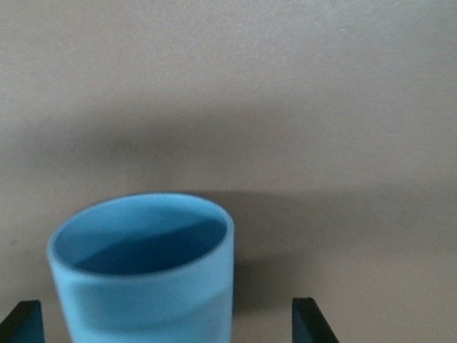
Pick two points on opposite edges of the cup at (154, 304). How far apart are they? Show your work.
Physical size: about 6.9 cm
Edge pixels: (61, 304), (231, 304)
Apparent size = 231 - 61 = 170 px
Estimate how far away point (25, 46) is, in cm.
20.1
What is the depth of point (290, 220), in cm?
20.8
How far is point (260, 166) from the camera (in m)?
0.20
